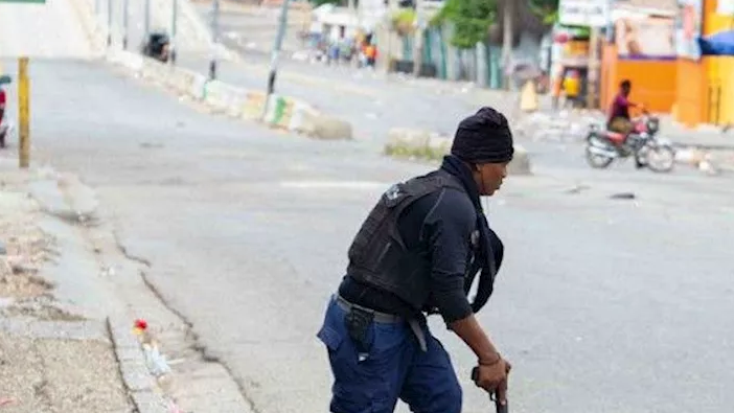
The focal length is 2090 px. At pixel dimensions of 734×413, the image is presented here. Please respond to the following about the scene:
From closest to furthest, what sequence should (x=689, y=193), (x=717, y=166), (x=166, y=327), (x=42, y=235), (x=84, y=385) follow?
1. (x=84, y=385)
2. (x=166, y=327)
3. (x=42, y=235)
4. (x=689, y=193)
5. (x=717, y=166)

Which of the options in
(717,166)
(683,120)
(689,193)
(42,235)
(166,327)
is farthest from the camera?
(683,120)

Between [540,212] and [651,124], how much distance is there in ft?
46.5

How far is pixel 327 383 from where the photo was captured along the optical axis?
1215 cm

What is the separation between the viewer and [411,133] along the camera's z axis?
126ft

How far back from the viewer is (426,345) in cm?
780

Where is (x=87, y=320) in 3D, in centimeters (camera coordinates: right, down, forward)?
(-195, 80, 1465)

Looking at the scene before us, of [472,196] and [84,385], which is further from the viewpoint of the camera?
[84,385]

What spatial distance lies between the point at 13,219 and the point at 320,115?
1063 inches

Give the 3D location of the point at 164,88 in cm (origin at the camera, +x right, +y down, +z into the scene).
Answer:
(-743, -434, 7685)

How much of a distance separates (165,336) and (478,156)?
7.45m

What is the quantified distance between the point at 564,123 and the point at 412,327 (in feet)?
161

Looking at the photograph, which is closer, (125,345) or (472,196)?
(472,196)

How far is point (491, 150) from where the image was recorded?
25.0ft

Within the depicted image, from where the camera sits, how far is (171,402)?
1154 cm

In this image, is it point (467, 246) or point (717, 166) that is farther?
point (717, 166)

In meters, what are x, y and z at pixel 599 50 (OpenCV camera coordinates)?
(8.72, -5.84, 78.21)

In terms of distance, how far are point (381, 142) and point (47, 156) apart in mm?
12467

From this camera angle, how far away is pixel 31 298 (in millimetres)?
15555

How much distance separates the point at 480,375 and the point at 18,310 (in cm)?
774

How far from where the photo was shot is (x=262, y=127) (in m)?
53.2

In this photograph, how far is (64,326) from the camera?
46.5ft

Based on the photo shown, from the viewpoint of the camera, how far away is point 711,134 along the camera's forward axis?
5709cm
